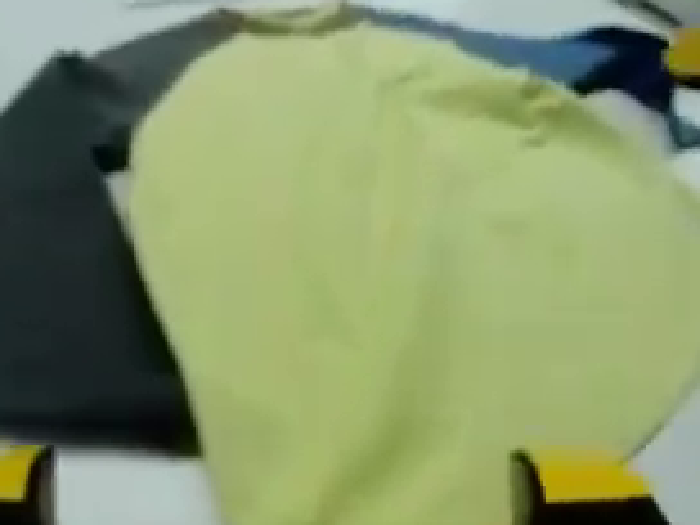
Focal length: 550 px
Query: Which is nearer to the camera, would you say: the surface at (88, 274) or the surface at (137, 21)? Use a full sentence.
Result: Between the surface at (88, 274) and the surface at (137, 21), the one closer to the camera is the surface at (88, 274).
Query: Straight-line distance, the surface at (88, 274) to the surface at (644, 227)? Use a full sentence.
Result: The real-world distance between the surface at (88, 274) and the surface at (644, 227) is approximately 11.8 inches.
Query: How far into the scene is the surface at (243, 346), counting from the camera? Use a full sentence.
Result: The estimated depth of the surface at (243, 346) from the camera is 7.7 inches.
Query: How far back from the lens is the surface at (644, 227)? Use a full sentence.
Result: The distance between the camera and the surface at (644, 227) comes out to 11.7 inches.
